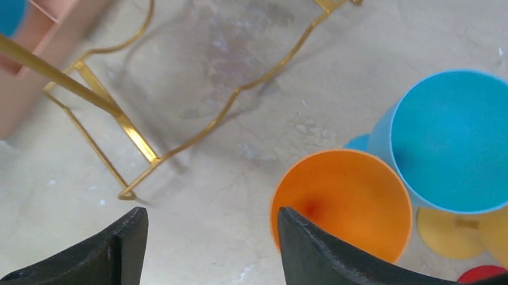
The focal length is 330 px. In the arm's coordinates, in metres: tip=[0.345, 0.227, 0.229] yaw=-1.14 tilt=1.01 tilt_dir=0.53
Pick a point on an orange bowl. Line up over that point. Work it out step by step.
Orange bowl: pixel (343, 205)
Where the gripper would land: (246, 213)
Error right in the image ≈ 0.088 m
Error up in the image ≈ 0.006 m
Image right, in the arm's axes = (cos(yaw), sin(yaw)) = (cos(-1.14), sin(-1.14)) = (0.418, -0.909)
Image up, in the arm's axes = (-sin(yaw), cos(yaw)) = (0.909, 0.418)
Move = error right * image right + error up * image up = 0.088 * (0.418, -0.909) + 0.006 * (0.909, 0.418) = (0.042, -0.077) m
Goal = tip + move = (0.345, 0.227) + (0.042, -0.077) = (0.387, 0.150) m
Distance to move = sqrt(0.042^2 + (-0.077)^2) = 0.088 m
Already lined up (within 0.02 m)? 0.088 >= 0.02, so no
